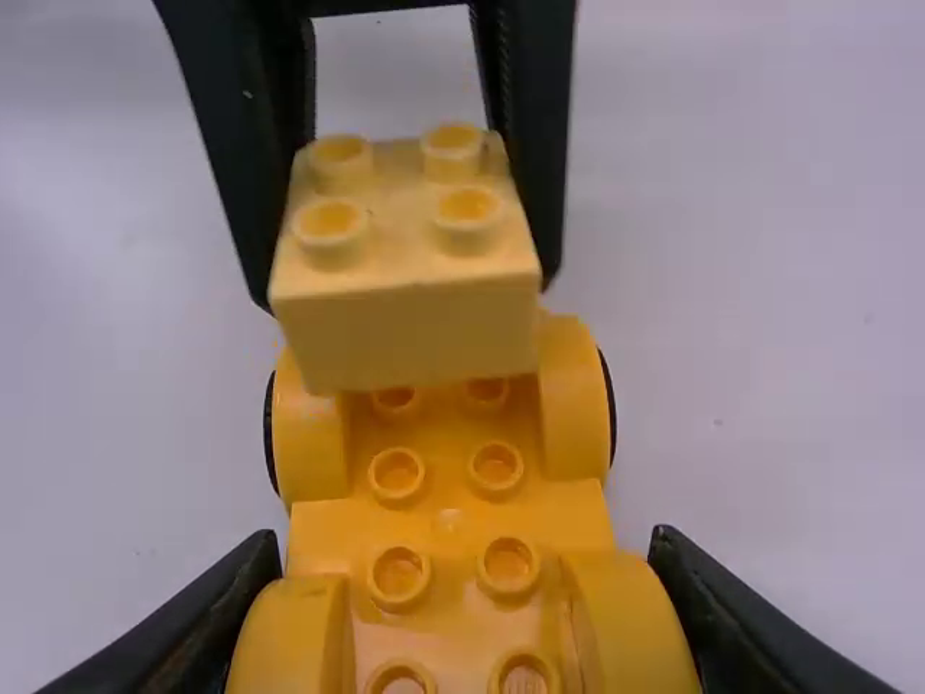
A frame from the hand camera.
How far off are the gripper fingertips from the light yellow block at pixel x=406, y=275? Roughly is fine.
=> 2 in.
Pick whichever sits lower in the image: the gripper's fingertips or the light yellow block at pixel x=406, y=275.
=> The gripper's fingertips.
